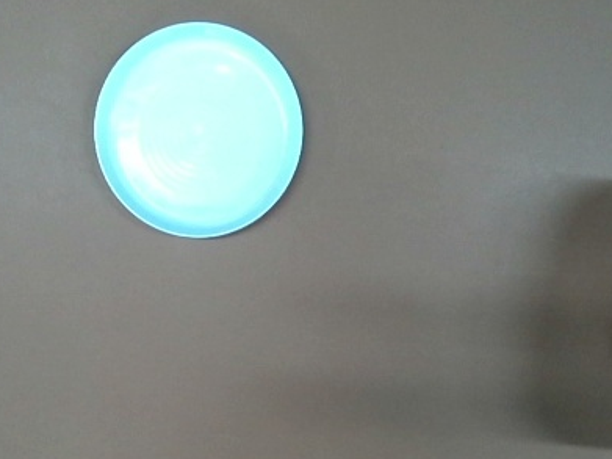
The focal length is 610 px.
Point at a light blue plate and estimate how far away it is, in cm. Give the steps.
Location: (196, 116)
Opposite edges: (198, 22), (198, 237)
Apparent size = 237 - 22 = 215 px
Actual size: about 18.5 cm
Depth = focal length * actual size / apparent size = 610 * 18.5 / 215 = 52.5 cm
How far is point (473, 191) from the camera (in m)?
0.557
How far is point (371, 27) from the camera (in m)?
0.536
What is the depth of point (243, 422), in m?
0.597
